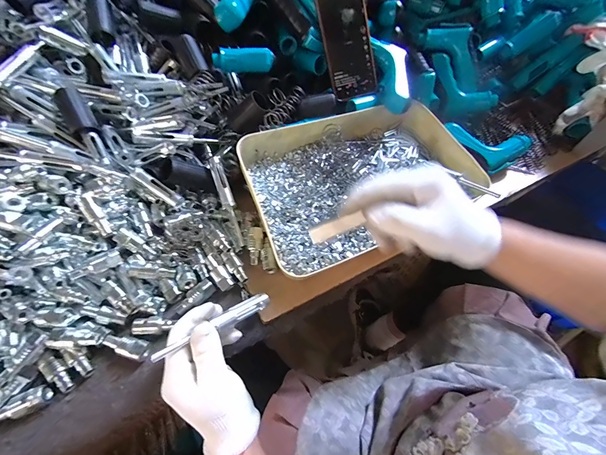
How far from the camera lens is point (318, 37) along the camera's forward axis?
1.383 feet

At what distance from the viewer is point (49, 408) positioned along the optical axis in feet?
0.993

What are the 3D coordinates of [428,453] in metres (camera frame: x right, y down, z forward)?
(0.113, 0.202, 0.250)

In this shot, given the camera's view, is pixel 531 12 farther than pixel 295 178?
Yes

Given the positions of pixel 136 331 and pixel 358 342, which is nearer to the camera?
pixel 136 331

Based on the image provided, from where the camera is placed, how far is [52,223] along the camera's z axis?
34.0 centimetres

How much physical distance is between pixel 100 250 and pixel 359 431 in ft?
1.474

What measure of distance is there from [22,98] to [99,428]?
42.8 centimetres

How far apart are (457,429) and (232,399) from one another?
20.5 cm

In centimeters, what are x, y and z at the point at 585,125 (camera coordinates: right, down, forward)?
(46.5, -16.8, 45.9)

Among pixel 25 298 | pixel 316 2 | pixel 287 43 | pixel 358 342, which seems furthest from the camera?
pixel 358 342

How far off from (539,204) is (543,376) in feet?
1.679

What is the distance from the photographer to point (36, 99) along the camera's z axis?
0.381 m

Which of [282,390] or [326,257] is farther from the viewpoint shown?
[282,390]

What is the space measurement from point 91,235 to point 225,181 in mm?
179

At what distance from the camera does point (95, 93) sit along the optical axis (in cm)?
39.2

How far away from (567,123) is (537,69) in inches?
5.53

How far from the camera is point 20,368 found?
301 millimetres

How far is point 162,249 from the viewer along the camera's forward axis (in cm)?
37.8

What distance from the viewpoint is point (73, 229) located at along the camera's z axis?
0.364 meters

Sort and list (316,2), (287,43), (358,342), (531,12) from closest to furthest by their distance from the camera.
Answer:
(316,2)
(287,43)
(531,12)
(358,342)

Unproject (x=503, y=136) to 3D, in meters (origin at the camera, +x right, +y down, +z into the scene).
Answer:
(0.359, -0.163, 0.499)

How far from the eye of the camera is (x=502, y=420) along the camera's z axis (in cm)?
21.8
